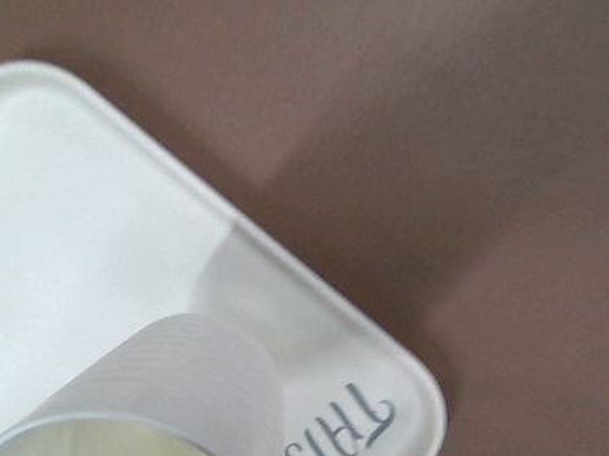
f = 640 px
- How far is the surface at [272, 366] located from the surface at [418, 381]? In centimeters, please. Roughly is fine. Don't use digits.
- six centimetres
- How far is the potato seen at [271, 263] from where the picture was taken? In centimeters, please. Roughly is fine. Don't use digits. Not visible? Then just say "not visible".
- not visible
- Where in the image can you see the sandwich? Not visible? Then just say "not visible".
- not visible
